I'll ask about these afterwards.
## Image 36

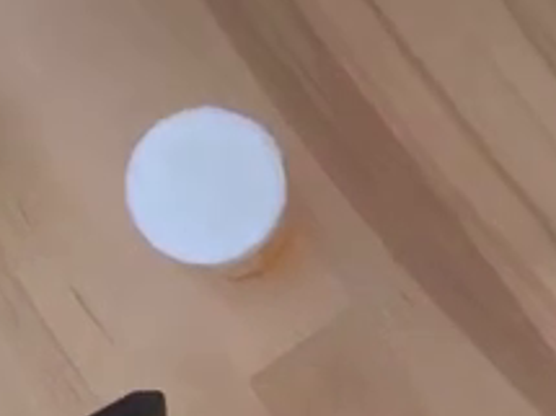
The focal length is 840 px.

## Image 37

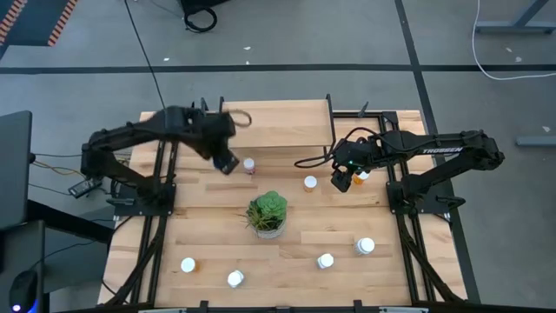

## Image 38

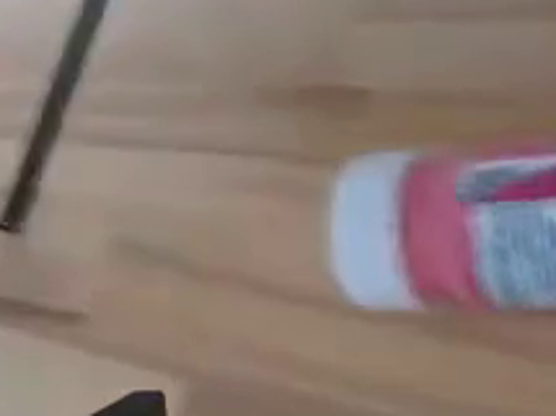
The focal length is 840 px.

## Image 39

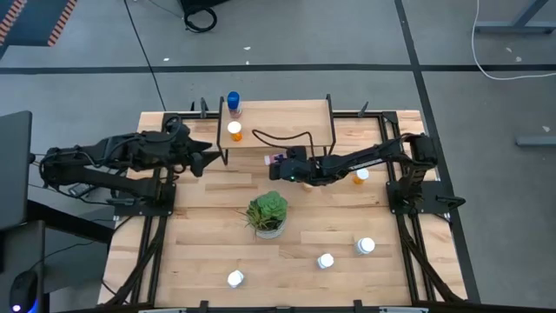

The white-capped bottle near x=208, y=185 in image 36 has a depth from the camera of twenty-four centimetres.
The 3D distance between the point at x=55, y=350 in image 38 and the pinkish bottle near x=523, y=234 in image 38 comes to seventeen centimetres.
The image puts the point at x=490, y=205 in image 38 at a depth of eighteen centimetres.
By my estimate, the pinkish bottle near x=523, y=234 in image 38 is eighteen centimetres from the camera.
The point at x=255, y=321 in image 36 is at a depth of thirty centimetres.
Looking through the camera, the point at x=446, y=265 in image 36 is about twenty-nine centimetres away.
